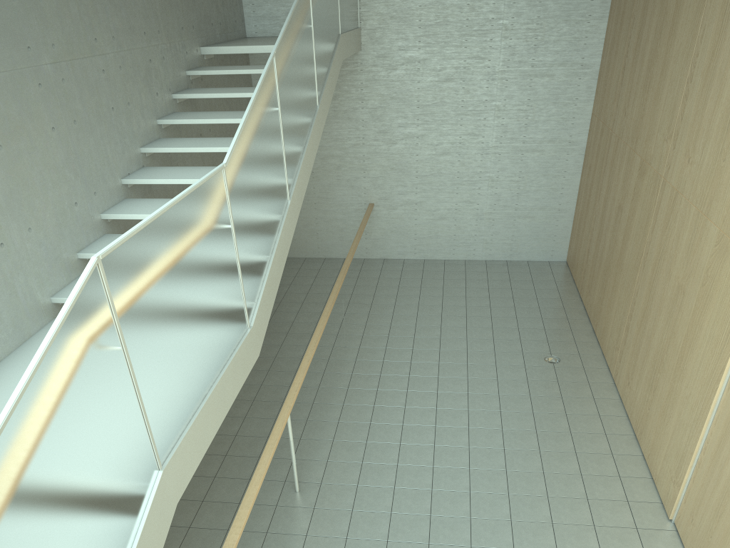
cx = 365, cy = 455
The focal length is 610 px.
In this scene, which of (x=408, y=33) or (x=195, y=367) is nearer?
(x=195, y=367)

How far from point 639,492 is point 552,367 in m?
2.16

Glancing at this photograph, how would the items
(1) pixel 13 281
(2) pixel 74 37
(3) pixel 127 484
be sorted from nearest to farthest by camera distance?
(3) pixel 127 484
(1) pixel 13 281
(2) pixel 74 37

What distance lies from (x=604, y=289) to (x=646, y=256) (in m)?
1.45

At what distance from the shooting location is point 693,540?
4.42 m

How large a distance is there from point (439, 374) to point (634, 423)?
2081 millimetres

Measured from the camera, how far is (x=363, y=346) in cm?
737

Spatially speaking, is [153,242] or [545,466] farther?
[545,466]

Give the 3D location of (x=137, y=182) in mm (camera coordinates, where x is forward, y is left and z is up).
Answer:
(5252, 1975, 2367)

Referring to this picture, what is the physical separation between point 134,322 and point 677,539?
4.15m

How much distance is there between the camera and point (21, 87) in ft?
13.1

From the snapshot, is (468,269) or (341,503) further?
(468,269)

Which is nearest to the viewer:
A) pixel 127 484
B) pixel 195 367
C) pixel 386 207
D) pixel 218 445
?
pixel 127 484

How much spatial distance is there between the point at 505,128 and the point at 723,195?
16.9 ft

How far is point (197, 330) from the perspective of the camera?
127 inches

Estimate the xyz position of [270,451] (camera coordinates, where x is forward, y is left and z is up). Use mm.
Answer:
(4276, 667, 29)

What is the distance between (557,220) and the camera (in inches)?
359

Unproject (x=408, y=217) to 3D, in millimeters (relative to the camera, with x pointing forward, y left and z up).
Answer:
(9359, -667, 3678)

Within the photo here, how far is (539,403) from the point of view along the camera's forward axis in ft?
20.5

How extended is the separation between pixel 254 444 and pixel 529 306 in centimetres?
446

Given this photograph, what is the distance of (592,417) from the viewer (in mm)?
6018

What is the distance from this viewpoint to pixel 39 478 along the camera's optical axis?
199 centimetres

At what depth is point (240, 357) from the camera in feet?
12.7
